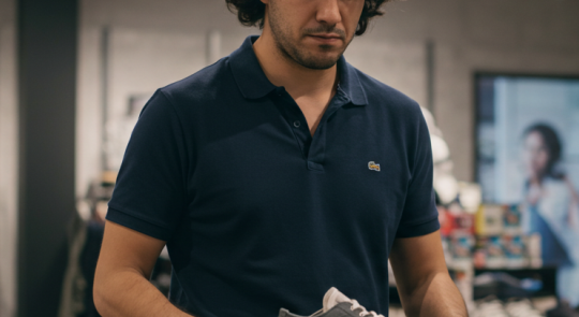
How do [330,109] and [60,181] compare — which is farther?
[60,181]

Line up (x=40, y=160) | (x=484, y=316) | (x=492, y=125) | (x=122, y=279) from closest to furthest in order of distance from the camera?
(x=122, y=279) < (x=484, y=316) < (x=40, y=160) < (x=492, y=125)

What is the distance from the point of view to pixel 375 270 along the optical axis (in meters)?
1.54

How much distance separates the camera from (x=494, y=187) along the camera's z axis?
911 cm

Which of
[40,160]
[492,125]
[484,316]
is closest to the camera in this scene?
[484,316]

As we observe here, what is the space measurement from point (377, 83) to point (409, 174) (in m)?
0.16

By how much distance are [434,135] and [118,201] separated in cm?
594

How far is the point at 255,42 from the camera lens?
5.38ft

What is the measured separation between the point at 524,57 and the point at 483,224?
96.4 inches

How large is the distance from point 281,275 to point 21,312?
250 inches

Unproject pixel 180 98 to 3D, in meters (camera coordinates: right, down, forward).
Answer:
(-0.15, -0.08, 1.51)

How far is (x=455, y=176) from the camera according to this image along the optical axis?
29.5ft

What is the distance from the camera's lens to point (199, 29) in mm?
8406

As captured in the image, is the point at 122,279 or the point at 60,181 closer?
the point at 122,279

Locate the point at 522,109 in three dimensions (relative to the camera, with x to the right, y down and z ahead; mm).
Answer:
(2053, -435, 9259)

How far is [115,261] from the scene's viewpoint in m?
1.44

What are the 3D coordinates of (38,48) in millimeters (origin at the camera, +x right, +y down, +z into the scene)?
(-1768, -768, 7539)

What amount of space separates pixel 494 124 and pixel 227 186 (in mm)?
7930

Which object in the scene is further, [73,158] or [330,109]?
[73,158]

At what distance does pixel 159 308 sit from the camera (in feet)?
4.54

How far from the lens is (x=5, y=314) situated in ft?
25.8

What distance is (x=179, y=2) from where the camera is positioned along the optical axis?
839 cm

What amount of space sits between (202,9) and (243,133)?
707 cm
